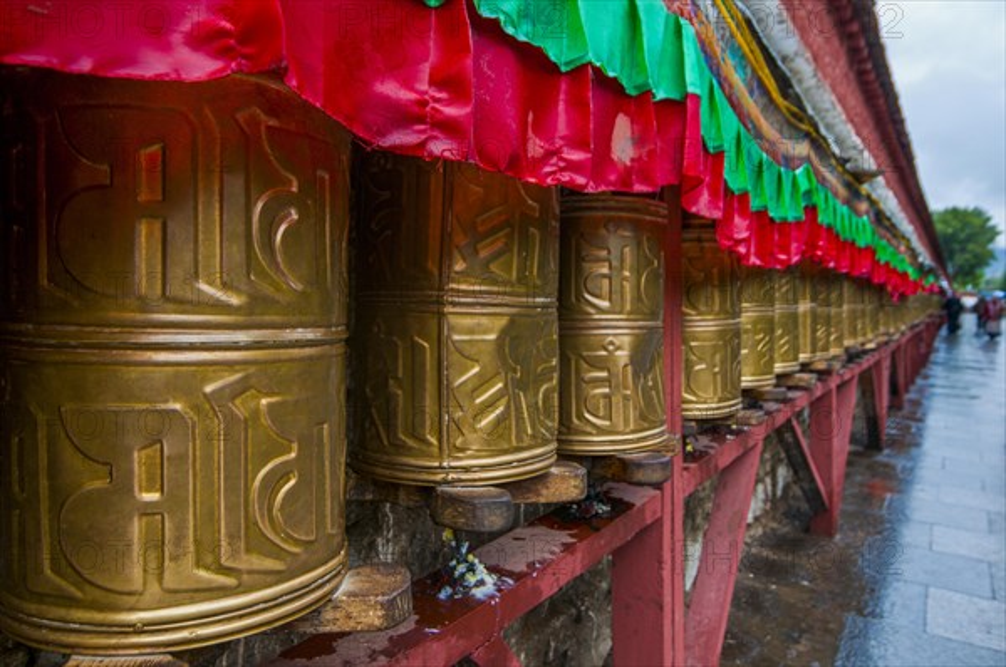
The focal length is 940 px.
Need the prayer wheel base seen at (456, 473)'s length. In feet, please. It's about 1.2 ft long.
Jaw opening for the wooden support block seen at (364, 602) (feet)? Approximately 0.3 ft.
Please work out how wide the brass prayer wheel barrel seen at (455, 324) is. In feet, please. Looks like 1.2 ft.
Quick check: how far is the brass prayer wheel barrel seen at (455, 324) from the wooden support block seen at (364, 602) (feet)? Around 1.6 ft.
